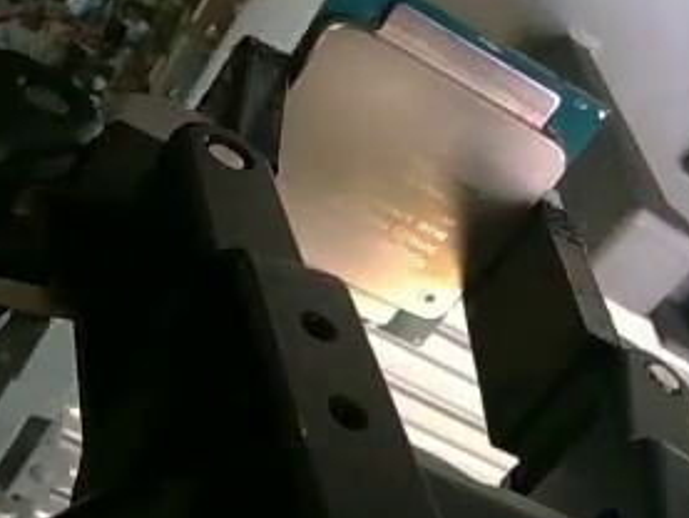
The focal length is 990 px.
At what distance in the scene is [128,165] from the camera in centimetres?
11.1

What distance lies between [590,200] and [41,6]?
0.21 metres

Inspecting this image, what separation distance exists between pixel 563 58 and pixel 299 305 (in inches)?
12.15

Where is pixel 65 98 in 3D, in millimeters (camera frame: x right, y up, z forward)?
(-31, 18, 108)

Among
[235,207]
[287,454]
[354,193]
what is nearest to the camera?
[287,454]

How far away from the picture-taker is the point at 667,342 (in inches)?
16.68

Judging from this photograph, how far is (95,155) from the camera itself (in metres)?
0.11

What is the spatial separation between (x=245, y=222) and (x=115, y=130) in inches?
1.09

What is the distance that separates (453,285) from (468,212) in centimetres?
1.3

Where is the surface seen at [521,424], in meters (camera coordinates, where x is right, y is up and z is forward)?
(0.023, -0.022, 0.131)

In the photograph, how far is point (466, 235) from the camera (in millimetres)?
147

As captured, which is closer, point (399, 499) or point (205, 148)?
point (399, 499)

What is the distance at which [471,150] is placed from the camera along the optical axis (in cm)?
14.0

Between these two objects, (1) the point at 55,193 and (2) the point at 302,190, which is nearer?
(1) the point at 55,193

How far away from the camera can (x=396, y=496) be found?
0.07 meters

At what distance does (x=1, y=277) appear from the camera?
10.2cm

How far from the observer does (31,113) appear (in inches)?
4.04

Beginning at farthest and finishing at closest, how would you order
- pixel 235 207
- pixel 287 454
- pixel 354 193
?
pixel 354 193 > pixel 235 207 > pixel 287 454

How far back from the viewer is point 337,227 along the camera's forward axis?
5.72 inches

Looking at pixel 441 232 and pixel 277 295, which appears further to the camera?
pixel 441 232

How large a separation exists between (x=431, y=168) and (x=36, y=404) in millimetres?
185

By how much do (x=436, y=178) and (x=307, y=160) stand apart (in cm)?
1.9

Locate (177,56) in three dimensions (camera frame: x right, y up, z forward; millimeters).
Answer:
(-44, 54, 258)
